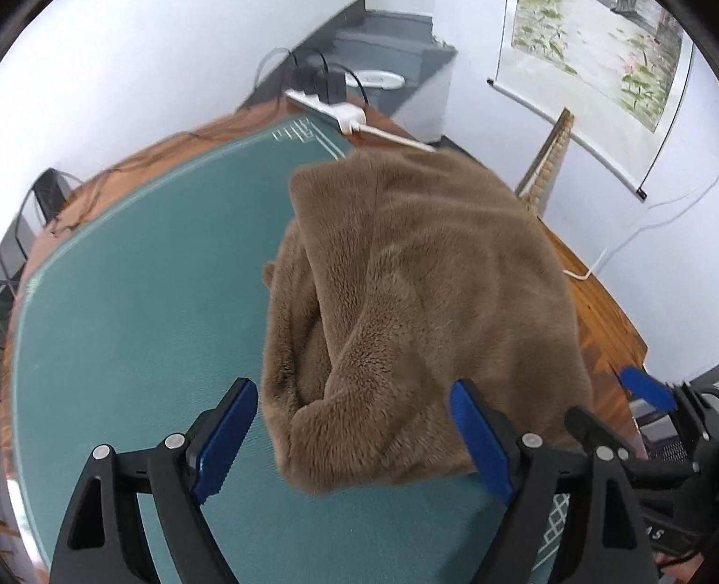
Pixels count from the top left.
From where this photo was taken, how far away is the green table mat at (126, 313), in meters?
0.252 m.
With the spot at pixel (300, 147) as zero, what's the depth of the spot at pixel (402, 82), in meters?
0.675 m.
camera to the spot at pixel (131, 216) distance pls
Use meters.
0.356 m.
Please verify whether the lens is less than 0.8 m from the spot at pixel (490, 112). Answer yes or no.
No.
